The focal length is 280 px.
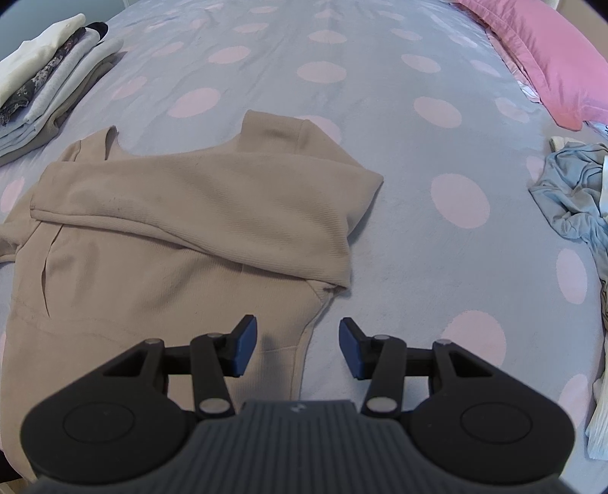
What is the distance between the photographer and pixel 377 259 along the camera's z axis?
9.16 inches

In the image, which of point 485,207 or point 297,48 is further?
point 297,48

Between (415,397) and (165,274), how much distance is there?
0.702 ft

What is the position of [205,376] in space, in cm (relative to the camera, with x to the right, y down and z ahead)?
(-2.5, 3.3, 6.8)

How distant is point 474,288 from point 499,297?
0.101 ft

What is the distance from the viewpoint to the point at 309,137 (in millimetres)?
273

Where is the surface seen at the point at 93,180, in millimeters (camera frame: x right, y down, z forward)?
(-238, -86, 262)

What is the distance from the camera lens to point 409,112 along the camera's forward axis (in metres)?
0.32

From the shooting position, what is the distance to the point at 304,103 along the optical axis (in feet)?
1.05

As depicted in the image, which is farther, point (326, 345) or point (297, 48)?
point (297, 48)

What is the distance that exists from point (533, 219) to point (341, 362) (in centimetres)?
27.8

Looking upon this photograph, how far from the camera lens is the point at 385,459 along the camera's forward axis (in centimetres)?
3.9

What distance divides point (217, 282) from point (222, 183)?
0.285 ft

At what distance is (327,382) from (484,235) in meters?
0.20

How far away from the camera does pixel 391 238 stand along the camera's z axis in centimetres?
24.1

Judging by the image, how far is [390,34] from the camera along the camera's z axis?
43.4 centimetres

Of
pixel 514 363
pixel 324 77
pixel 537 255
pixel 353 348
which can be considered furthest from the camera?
pixel 324 77

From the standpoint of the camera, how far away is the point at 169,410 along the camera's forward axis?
0.168ft

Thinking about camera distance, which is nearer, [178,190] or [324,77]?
[178,190]

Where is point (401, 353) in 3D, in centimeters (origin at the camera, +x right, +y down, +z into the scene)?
(3.3, 3.1, 8.2)

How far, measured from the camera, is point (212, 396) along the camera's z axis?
0.06 metres

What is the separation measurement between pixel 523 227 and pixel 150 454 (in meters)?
0.35

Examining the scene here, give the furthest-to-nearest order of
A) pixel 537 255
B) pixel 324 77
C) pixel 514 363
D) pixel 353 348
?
1. pixel 324 77
2. pixel 537 255
3. pixel 514 363
4. pixel 353 348
